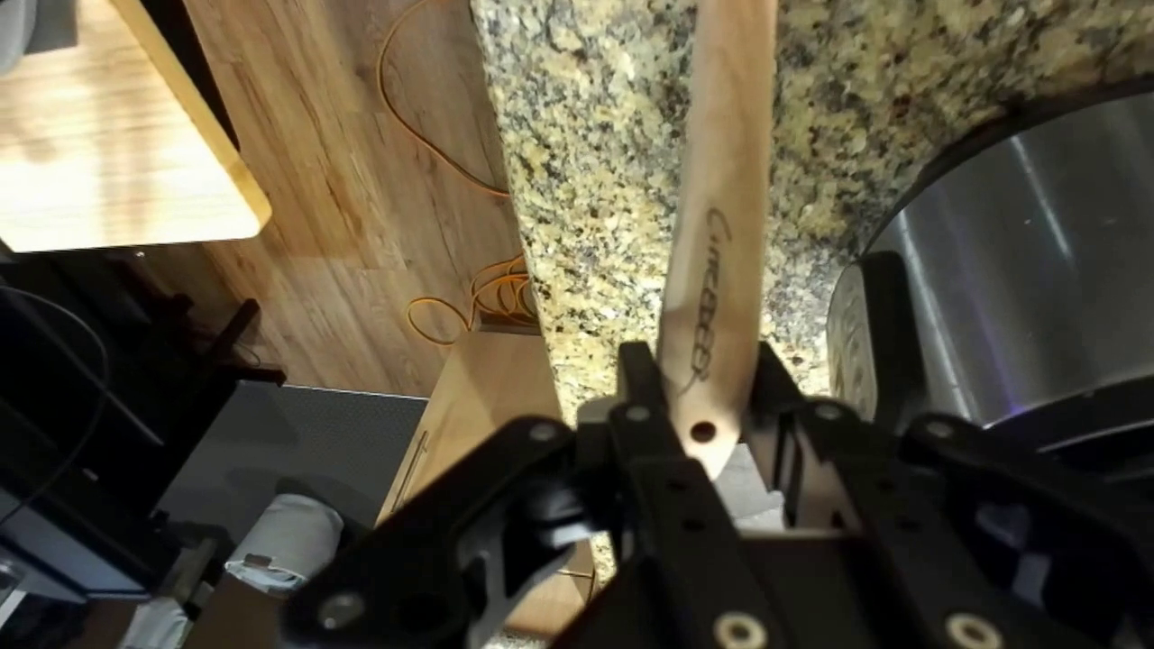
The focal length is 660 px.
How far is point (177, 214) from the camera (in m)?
0.439
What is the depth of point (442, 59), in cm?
132.1
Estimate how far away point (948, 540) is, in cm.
8.6
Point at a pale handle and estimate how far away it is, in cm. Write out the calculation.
Pixel: (720, 206)
Edges: (675, 233), (765, 241)
Size in pixels = √((765 - 675)² + (241 - 233)²) = 90 px
Real size ≈ 2.0 cm
Depth = focal length × real size / size in pixels = 660 × 2.0 / 90 = 14.7 cm
